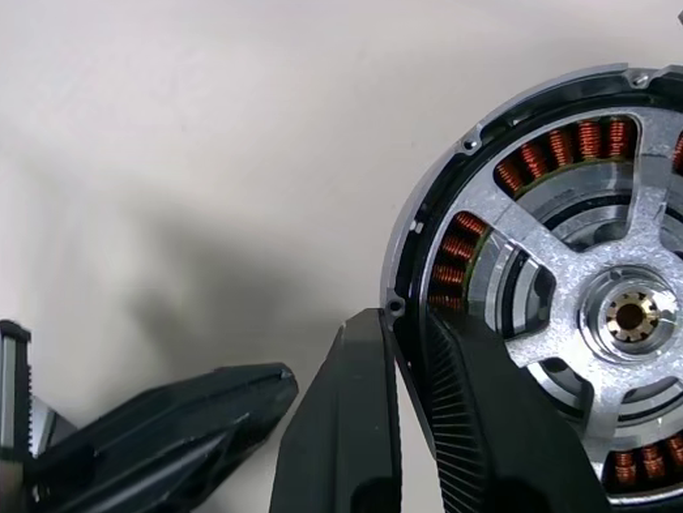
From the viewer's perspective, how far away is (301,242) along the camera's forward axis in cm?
18.0

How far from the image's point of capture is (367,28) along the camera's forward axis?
18.6 cm

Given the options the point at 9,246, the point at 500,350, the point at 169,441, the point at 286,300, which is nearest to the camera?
the point at 500,350

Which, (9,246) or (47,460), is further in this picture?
(9,246)

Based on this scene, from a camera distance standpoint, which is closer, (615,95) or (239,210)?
(615,95)

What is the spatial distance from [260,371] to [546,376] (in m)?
0.07

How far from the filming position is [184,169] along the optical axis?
0.21 metres

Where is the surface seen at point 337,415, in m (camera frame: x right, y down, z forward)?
(-0.001, 0.020, 0.065)

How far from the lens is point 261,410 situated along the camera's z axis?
0.12m

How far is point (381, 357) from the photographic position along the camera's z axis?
75 mm

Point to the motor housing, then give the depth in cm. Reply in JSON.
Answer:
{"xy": [453, 200], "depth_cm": 9.6}

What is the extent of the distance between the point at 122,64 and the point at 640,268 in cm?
23.0

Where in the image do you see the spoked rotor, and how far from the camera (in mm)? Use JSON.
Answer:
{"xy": [610, 300], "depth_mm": 89}

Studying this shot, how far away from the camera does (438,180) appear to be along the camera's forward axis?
0.10 meters

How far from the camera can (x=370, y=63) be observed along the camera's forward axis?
0.601ft

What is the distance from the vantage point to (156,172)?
0.705 feet

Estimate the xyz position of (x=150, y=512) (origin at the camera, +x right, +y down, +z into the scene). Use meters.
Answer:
(-0.046, 0.061, 0.122)

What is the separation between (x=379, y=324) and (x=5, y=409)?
10.7cm

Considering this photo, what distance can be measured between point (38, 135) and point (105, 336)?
11.3 cm
